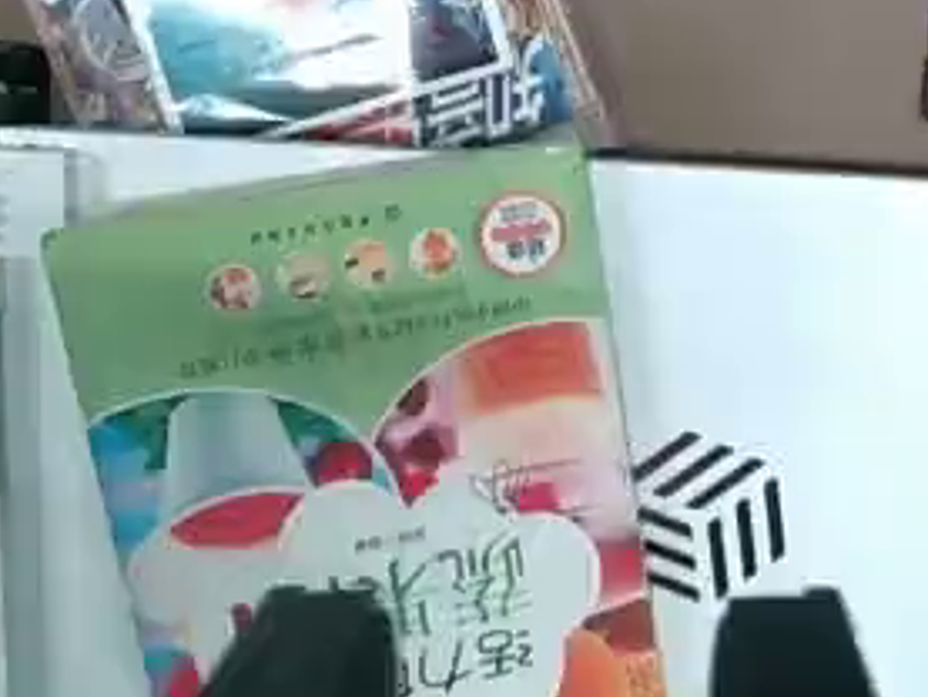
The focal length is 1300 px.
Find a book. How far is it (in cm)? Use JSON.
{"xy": [346, 380], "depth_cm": 42.2}
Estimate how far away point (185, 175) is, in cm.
43.6
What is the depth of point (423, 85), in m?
0.54
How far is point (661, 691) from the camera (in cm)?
46.8
